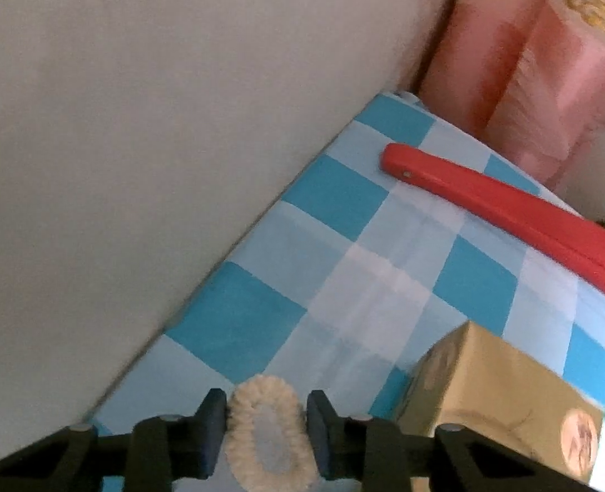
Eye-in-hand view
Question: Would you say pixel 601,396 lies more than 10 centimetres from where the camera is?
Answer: Yes

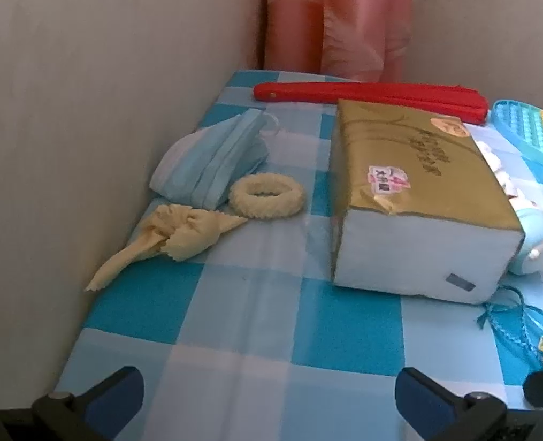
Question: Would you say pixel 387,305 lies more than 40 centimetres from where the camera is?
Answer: No

